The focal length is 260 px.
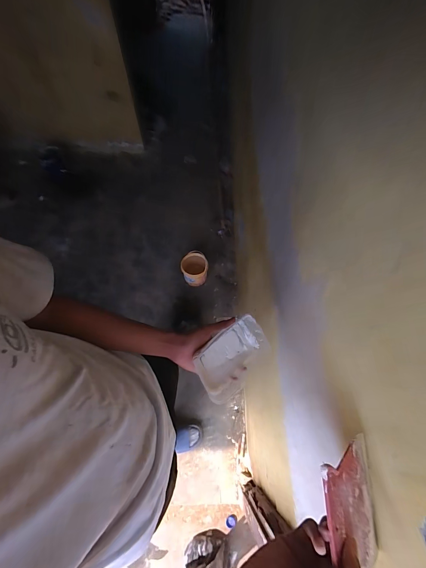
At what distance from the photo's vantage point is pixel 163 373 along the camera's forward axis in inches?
34.40

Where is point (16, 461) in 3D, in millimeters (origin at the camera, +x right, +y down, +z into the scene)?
(-154, 139, 207)

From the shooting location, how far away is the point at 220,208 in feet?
5.73

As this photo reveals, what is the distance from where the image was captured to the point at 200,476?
1187mm

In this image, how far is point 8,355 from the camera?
0.21 meters

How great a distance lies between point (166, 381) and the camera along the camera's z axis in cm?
87.2

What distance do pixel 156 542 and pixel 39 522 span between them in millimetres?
1250

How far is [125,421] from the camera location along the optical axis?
352 mm

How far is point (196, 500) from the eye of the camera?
1149mm

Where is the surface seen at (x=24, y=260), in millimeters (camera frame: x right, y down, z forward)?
(-241, -30, 337)

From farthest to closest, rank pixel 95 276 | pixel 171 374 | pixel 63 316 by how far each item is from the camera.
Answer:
pixel 95 276, pixel 171 374, pixel 63 316

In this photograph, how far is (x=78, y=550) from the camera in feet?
0.79

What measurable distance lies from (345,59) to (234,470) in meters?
1.45

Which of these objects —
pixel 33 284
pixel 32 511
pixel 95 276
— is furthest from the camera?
pixel 95 276

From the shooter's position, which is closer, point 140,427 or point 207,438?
point 140,427

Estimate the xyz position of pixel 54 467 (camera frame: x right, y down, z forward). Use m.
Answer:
(-0.144, 0.167, 0.240)

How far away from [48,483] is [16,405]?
79 mm

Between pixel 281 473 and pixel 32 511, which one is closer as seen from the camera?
pixel 32 511

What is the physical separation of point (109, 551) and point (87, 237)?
5.321 feet

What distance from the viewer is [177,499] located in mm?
1154

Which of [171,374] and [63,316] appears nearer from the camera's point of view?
[63,316]

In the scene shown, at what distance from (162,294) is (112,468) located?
1304mm

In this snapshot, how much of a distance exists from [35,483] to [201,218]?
1694 millimetres
